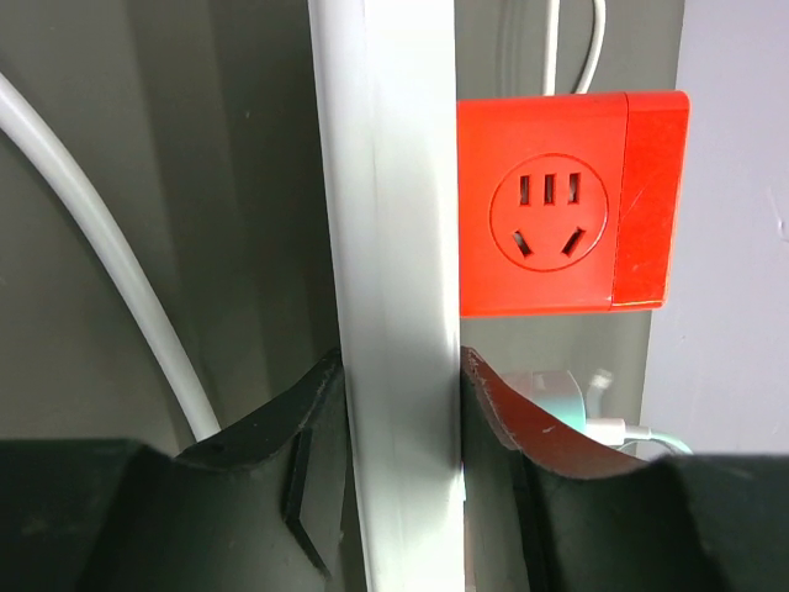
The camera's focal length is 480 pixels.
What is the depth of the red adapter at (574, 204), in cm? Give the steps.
Real span ≈ 5.7 cm
Opposite edges: (572, 95), (576, 311)
Span in pixels = √((576 - 572)² + (311 - 95)²) = 216 px
Distance = focal length × real span / span in pixels = 480 × 5.7 / 216 = 12.7 cm
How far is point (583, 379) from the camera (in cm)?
41.9
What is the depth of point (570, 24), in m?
0.29
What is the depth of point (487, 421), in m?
0.09
